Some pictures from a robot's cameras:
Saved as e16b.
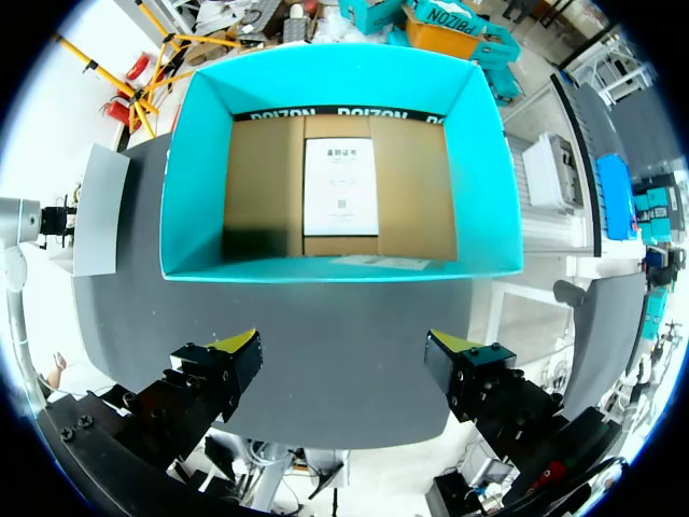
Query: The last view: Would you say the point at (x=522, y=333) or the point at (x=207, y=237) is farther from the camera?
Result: The point at (x=522, y=333)
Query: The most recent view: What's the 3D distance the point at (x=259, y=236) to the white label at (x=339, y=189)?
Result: 0.147 metres
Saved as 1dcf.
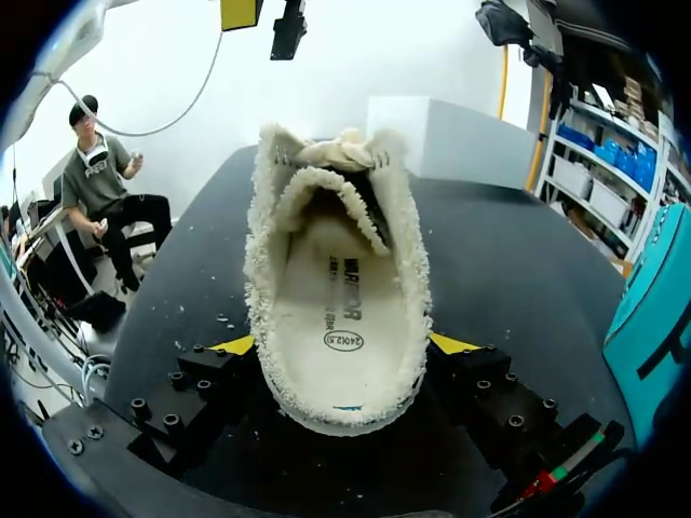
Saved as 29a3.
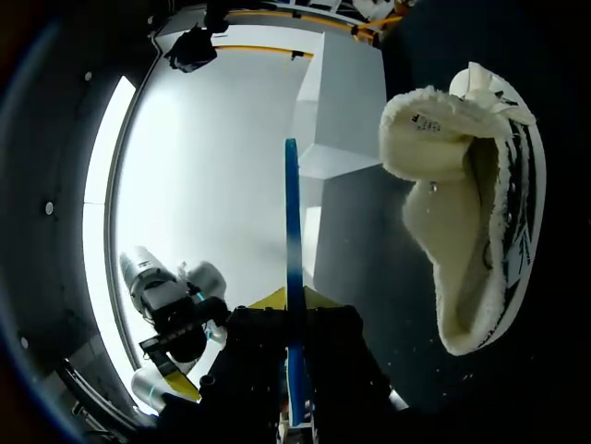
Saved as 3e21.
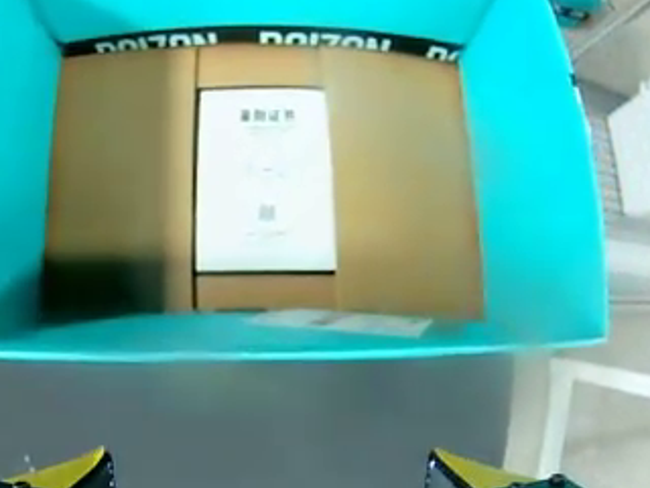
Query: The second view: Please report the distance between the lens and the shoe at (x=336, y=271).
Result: 0.132 metres
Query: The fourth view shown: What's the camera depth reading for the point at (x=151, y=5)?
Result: 0.301 metres
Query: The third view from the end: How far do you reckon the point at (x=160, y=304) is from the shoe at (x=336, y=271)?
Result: 0.141 metres
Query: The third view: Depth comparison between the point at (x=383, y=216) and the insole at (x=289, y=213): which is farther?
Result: The point at (x=383, y=216)
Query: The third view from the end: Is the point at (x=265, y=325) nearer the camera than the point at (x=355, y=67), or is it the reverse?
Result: The point at (x=265, y=325)
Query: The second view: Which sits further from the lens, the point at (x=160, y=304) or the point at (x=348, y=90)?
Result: The point at (x=348, y=90)
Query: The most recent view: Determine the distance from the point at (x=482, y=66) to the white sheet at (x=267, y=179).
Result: 0.218 metres
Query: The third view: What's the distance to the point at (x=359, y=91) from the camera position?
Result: 0.295 metres
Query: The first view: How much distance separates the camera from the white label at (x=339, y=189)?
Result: 0.347 metres
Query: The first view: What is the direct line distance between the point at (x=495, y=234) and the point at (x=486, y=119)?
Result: 0.153 metres
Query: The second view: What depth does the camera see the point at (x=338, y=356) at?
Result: 0.088 metres
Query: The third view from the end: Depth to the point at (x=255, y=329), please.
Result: 0.073 metres
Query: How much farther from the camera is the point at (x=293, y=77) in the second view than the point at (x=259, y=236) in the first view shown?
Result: 0.724 metres
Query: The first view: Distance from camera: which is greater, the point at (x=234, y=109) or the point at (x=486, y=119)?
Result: The point at (x=234, y=109)
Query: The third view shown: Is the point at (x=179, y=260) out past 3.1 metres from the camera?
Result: No
